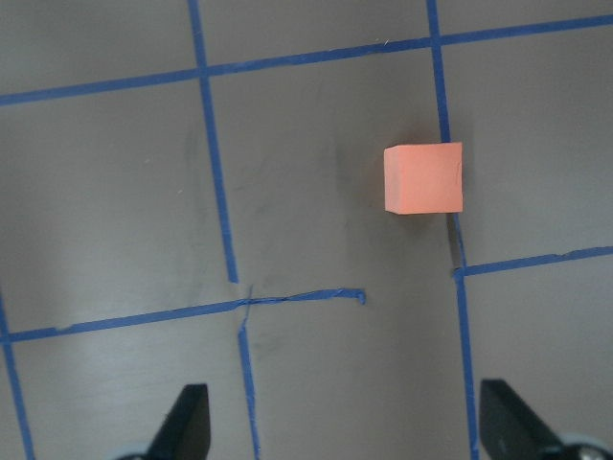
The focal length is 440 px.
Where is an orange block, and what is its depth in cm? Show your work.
Position in the image: (422, 172)
Edges: (385, 179), (461, 177)
Span in pixels = sqrt((461 - 385)^2 + (179 - 177)^2) = 76 px
Real span: about 7.3 cm
Depth = focal length * real span / span in pixels = 440 * 7.3 / 76 = 42.3 cm
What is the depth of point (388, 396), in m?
0.489
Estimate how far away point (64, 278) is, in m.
0.461
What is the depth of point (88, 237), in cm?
45.7
